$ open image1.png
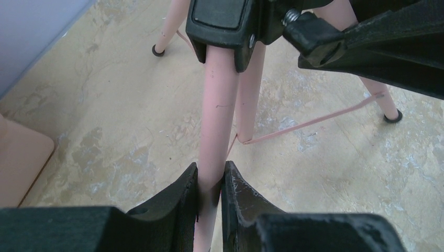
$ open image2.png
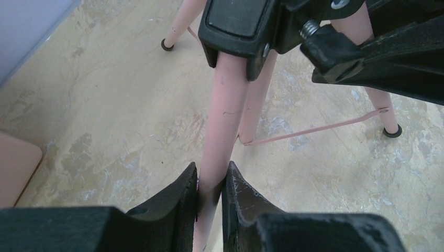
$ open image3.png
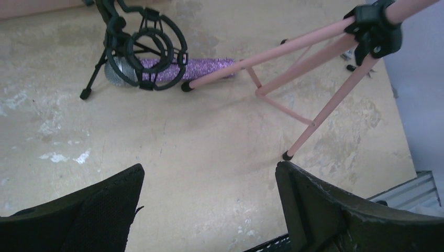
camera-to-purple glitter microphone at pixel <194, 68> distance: 423 mm
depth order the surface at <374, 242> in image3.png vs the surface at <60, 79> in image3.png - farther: the surface at <60, 79> in image3.png
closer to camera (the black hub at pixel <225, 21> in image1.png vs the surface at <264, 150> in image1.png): the black hub at pixel <225, 21> in image1.png
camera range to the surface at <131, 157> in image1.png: 325 mm
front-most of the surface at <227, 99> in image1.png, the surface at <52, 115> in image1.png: the surface at <227, 99> in image1.png
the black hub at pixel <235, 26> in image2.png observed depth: 66 mm
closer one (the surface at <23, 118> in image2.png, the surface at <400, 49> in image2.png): the surface at <400, 49> in image2.png
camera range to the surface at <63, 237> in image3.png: 73 mm
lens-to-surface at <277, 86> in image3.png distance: 404 mm
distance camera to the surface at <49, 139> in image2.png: 339 mm
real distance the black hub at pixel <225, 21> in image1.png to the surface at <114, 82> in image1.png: 351 mm
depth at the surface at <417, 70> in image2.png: 107 mm
